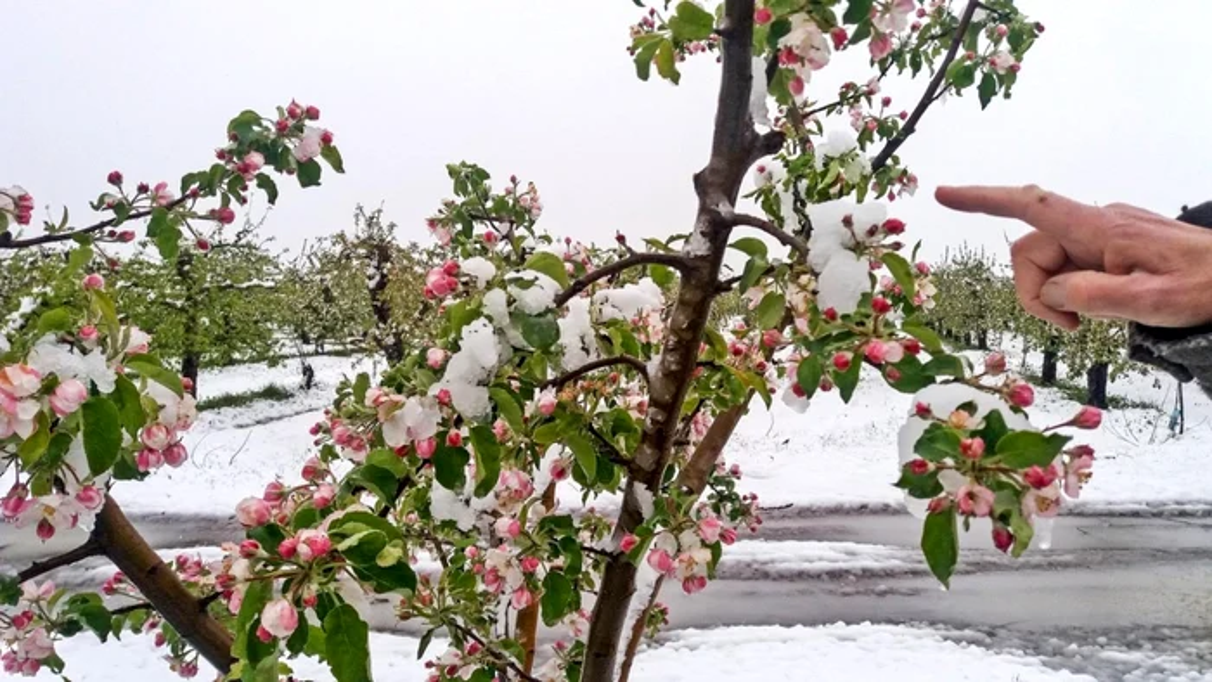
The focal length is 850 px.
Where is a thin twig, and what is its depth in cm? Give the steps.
Location: (618, 269)
Endpoints: (556, 296), (683, 257)
Size in pixels = √((683 - 556)² + (296 - 257)²) = 133 px
True size ≈ 8.5 cm
Depth = focal length · true size / size in pixels = 850 · 8.5 / 133 = 54.3 cm
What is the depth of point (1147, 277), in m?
0.399
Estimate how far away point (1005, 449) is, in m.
0.336
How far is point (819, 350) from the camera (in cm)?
42.5
